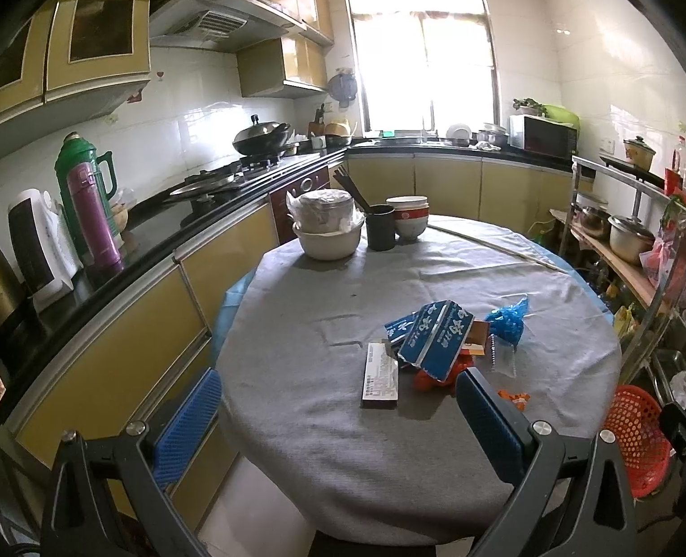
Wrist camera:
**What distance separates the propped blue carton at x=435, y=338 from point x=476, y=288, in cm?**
28.5 centimeters.

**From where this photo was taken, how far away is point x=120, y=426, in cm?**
36.3 centimeters.

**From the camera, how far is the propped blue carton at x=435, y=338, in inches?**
11.9 inches.

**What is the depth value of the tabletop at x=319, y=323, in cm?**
48.8 centimeters.

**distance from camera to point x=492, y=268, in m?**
0.583 meters.

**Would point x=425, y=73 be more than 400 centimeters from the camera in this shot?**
No.

